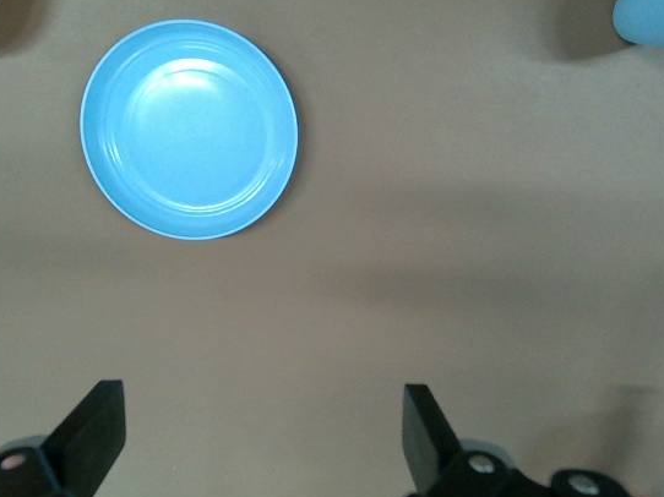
From this photo, how wide is the blue plate located at 189,129? -> ~7.9 in
How far back from the lens is the blue cup located at 654,0? -> ~14.6 in
What's the distance from my viewpoint to the blue plate located at 189,129? -> ~17.6 in
